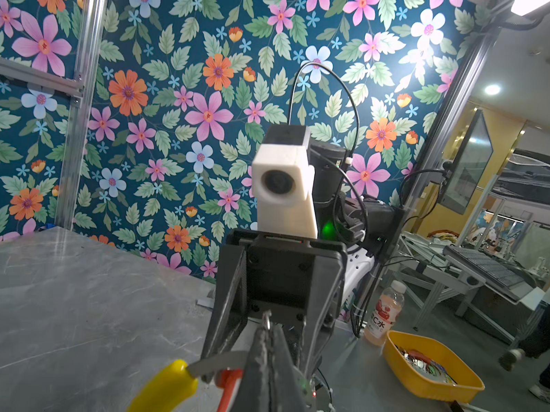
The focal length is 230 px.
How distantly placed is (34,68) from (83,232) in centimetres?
46.2

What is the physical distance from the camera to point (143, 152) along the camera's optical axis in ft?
2.36

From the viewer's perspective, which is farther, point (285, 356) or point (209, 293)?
point (209, 293)

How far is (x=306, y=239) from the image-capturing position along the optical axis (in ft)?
0.66

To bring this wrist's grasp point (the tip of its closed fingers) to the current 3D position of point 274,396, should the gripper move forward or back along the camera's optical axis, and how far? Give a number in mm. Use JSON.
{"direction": "back", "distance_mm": 32}

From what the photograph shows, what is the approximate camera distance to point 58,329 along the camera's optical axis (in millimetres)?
426

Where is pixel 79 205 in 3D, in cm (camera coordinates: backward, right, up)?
(-75.3, -65.0, 0.2)

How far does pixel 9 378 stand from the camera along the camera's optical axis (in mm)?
335

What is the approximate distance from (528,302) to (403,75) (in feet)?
1.88

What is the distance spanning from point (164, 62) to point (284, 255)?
2.368 feet

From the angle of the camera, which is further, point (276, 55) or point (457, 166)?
point (276, 55)

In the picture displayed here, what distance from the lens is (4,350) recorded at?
36.4cm

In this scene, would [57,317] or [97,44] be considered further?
[97,44]

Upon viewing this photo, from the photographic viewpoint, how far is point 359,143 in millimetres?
693

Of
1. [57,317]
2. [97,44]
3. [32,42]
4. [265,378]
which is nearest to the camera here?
[265,378]

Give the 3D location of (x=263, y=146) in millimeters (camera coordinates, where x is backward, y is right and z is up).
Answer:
(-153, -8, 37)

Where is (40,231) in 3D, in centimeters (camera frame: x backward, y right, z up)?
(-64.8, -67.6, -7.0)

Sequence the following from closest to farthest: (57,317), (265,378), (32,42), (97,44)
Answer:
(265,378)
(57,317)
(32,42)
(97,44)

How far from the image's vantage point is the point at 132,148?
71.6 cm

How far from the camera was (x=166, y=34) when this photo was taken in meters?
0.65

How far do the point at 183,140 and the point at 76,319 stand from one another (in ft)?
1.60

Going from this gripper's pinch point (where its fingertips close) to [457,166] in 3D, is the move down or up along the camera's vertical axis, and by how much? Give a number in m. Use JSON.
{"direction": "up", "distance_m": 0.138}

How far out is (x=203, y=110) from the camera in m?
0.69

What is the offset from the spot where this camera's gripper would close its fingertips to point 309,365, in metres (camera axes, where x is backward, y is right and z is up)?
(-0.035, 0.022, -0.032)

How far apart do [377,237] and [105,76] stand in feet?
2.81

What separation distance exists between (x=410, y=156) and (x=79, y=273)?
0.95 meters

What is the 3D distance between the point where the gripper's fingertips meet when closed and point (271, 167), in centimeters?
9.1
